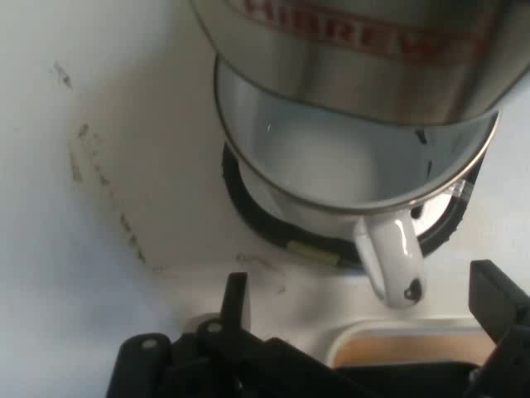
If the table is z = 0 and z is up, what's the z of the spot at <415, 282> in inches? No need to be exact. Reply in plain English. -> Its height is 3 inches.
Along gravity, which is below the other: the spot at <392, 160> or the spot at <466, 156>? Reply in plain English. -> The spot at <392, 160> is lower.
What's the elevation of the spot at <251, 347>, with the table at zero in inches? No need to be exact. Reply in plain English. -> Its height is 5 inches.
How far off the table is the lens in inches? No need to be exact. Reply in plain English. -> It's 9 inches up.
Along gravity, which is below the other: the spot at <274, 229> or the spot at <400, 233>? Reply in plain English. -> It's the spot at <274, 229>.
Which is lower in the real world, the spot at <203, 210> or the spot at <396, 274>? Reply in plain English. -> It's the spot at <203, 210>.
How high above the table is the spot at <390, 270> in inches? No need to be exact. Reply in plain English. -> Its height is 3 inches.
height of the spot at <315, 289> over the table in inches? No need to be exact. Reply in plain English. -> Its height is 0 inches.
